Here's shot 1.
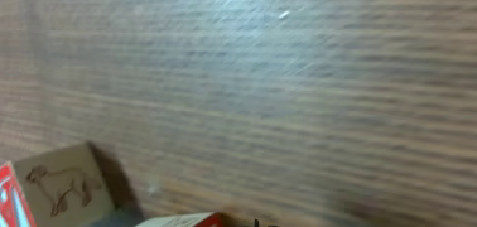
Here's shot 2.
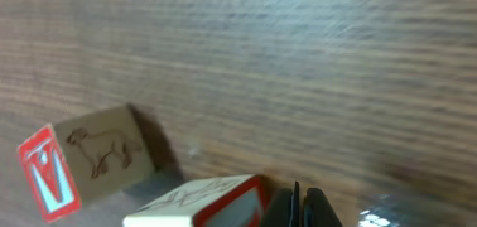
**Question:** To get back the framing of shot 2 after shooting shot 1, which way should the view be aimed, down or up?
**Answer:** Down.

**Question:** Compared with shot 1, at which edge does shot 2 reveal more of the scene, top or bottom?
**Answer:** Bottom.

